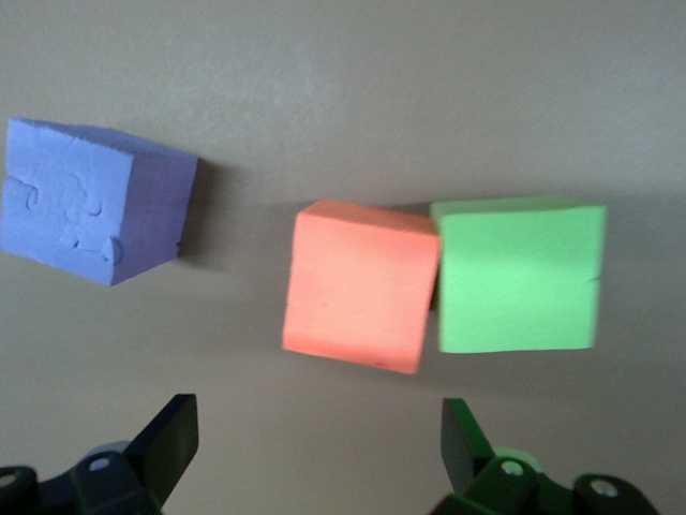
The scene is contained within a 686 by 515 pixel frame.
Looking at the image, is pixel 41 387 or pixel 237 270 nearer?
pixel 237 270

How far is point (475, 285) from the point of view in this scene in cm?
16.5

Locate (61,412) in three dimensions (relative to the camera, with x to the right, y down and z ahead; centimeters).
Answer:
(-19.5, 10.3, 28.2)

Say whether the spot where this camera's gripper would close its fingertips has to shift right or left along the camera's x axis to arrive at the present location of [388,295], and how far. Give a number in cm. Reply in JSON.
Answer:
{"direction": "right", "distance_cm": 2.7}

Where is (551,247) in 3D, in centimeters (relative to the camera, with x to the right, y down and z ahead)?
(7.8, -0.6, 15.8)

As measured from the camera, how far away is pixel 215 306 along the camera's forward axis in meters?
0.249

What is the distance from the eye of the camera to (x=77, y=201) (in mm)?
179

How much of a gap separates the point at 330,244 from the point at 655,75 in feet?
0.567

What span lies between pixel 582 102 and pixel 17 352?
36.9 centimetres

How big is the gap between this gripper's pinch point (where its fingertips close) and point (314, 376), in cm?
8.9

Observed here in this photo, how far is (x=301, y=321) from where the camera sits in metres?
0.176

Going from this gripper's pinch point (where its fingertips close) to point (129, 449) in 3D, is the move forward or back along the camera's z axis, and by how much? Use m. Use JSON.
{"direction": "back", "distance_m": 0.049}

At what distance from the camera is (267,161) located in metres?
0.225

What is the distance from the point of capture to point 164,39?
0.215 m

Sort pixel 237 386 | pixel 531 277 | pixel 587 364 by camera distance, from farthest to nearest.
1. pixel 237 386
2. pixel 587 364
3. pixel 531 277

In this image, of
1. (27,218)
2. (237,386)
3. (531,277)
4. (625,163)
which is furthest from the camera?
(237,386)

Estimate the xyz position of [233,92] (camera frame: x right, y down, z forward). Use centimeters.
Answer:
(-6.0, -8.9, 21.8)

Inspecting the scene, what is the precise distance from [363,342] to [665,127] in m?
0.177

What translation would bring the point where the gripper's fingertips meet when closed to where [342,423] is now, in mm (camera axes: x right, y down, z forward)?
(8, 38, 93)

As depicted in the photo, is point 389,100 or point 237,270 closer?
point 389,100

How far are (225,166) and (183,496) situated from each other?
22.8 centimetres

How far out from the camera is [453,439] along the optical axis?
0.440 feet

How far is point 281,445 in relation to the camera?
267 mm

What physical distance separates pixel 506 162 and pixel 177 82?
0.582 feet

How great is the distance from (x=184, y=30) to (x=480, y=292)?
0.643 feet

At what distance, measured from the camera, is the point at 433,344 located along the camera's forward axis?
9.40 inches

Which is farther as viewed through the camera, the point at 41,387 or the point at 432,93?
the point at 41,387
